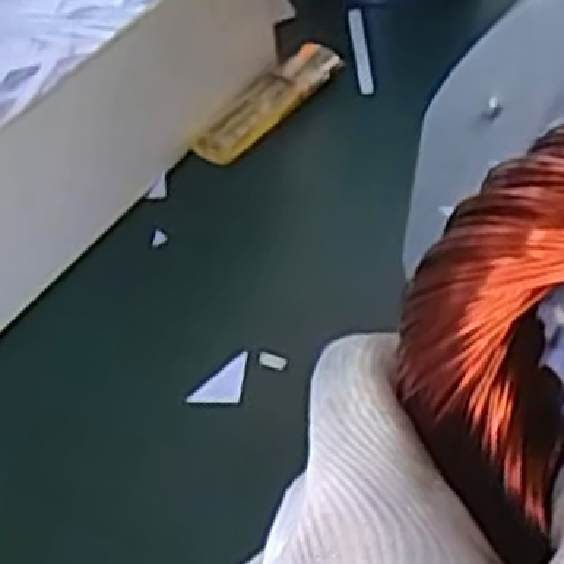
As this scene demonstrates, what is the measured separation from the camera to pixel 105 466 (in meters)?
0.356

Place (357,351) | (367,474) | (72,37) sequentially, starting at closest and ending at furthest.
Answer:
(367,474) → (357,351) → (72,37)

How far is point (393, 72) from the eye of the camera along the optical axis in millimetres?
531

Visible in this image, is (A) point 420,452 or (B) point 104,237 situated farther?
(B) point 104,237

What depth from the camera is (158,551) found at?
0.332 m

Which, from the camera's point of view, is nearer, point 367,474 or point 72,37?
point 367,474

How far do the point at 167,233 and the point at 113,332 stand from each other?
0.192 ft

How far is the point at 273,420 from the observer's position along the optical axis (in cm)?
36.6

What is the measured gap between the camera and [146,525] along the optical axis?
0.339 m

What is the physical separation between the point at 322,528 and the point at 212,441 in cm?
17.5

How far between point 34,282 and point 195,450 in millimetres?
108

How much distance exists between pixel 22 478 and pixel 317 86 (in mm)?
240

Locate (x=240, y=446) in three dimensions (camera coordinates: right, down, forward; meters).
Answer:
(-0.014, 0.054, 0.359)

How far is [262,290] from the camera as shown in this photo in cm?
41.8

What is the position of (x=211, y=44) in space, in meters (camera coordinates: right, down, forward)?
(-0.031, -0.103, 0.481)

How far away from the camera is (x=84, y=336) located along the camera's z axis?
1.334 ft

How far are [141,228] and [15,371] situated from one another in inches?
3.52

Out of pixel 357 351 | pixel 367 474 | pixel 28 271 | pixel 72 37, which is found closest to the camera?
pixel 367 474

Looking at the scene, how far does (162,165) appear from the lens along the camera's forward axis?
0.476m

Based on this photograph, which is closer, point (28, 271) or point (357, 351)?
point (357, 351)

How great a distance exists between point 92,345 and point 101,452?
5.5 centimetres

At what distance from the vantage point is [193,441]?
361 mm

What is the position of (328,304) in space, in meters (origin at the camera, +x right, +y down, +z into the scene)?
(0.017, 0.009, 0.410)
